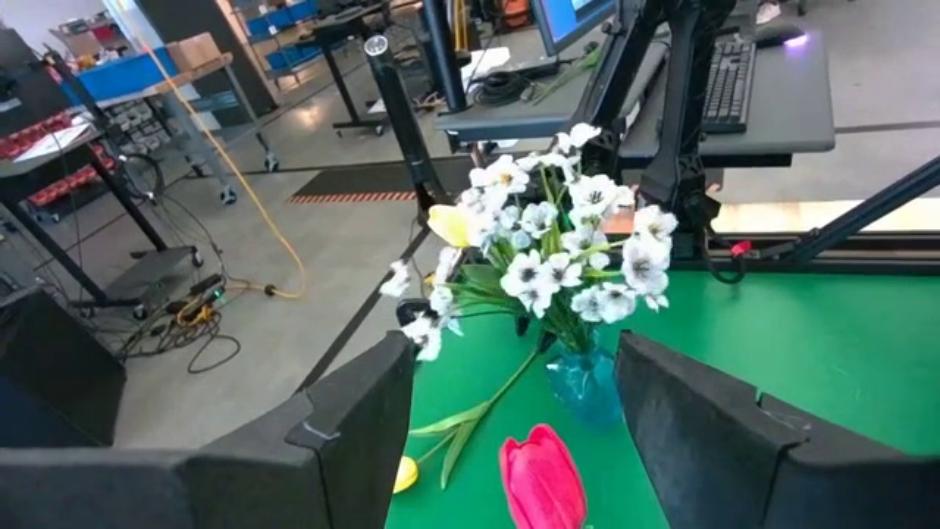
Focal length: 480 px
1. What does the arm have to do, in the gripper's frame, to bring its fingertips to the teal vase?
right by 4.0 inches, down by 8.7 inches, forward by 13.0 inches
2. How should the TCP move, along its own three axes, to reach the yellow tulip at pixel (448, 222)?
left by 1.2 inches, down by 1.5 inches, forward by 10.6 inches
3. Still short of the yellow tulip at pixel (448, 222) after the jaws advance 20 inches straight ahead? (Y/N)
N
